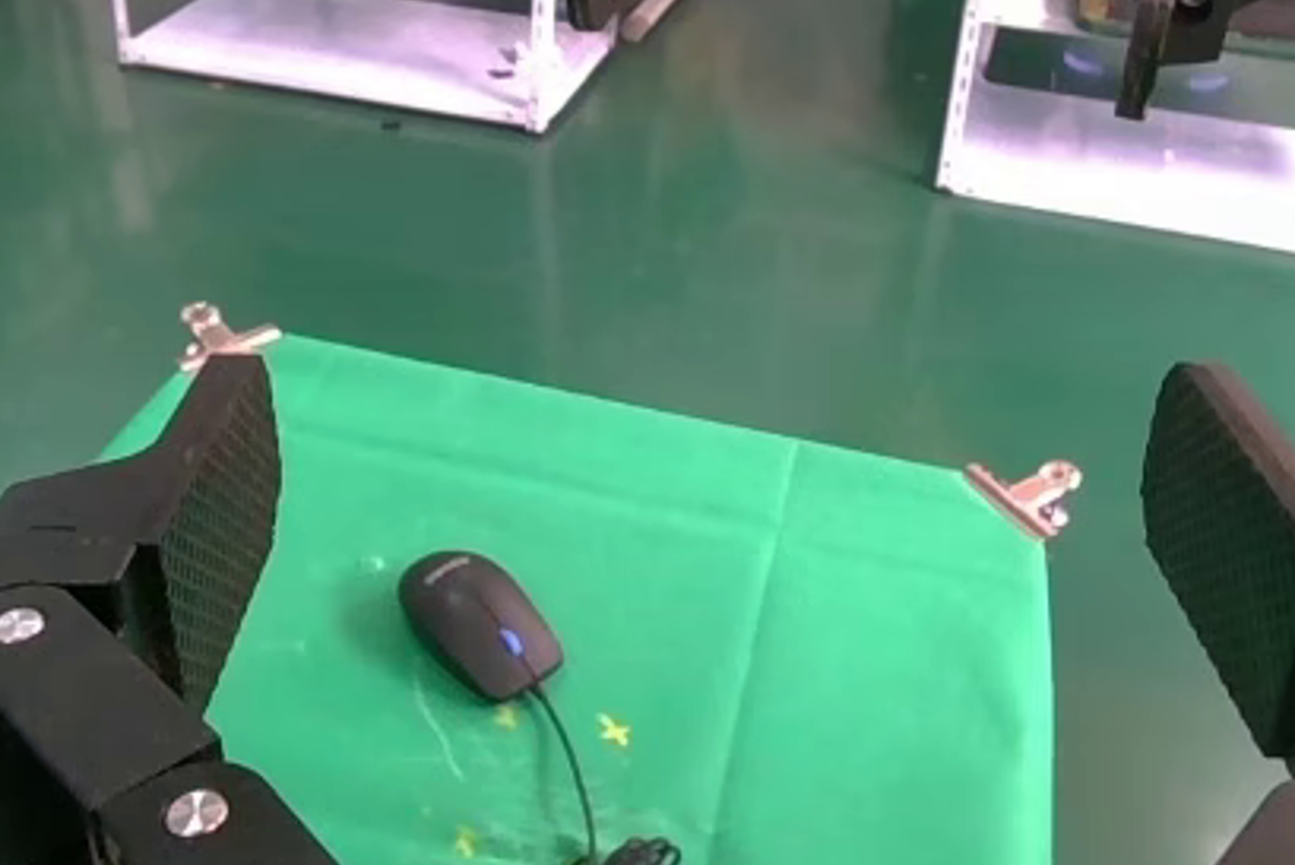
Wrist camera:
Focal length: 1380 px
- How long is it, the mouse at [479, 625] in inches? Use a full sentence.
- A ruler laid along the mouse at [479, 625] would read about 4 in.
- Measured side to side, is the mouse at [479, 625] larger than 1.3 in? Yes or no?
- Yes.
- How far does the mouse at [479, 625] lie from the point of view of this shot in inches? Use a full sentence.
- The distance between the lens and the mouse at [479, 625] is 28 in.
